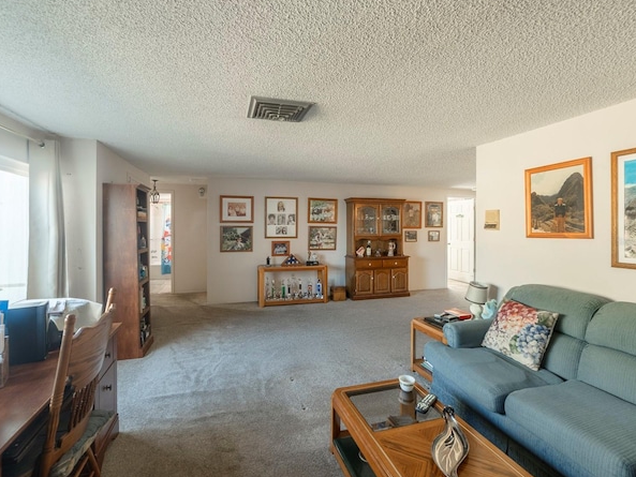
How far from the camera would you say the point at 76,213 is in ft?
9.45

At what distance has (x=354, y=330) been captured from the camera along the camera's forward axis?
155 inches

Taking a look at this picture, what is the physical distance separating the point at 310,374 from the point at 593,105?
125 inches

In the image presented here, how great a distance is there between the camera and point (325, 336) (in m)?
3.73

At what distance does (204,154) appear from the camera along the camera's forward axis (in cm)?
360

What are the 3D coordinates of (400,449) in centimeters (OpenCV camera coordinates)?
(38, 97, 131)

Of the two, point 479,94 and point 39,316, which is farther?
point 479,94

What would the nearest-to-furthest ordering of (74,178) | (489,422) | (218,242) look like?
(489,422)
(74,178)
(218,242)

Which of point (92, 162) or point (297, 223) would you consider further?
point (297, 223)

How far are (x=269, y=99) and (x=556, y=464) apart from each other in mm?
2672

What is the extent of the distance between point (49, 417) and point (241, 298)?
173 inches

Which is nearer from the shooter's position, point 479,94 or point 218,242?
point 479,94

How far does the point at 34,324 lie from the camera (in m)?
1.43

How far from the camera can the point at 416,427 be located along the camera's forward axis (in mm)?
1481

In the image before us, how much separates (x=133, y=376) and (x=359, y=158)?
3469mm

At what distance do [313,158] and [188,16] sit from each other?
2.58 m

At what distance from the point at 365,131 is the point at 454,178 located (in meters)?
3.24

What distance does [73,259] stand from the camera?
287 centimetres

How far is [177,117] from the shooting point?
237 cm

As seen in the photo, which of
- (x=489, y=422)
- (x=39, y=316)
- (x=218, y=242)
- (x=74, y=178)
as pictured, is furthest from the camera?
(x=218, y=242)

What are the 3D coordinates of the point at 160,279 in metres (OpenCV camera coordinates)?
(-4.14, 1.07, 7.44)

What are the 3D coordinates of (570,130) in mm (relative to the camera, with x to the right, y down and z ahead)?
(2107, -905, 2430)

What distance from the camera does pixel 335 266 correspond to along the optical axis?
19.6 ft
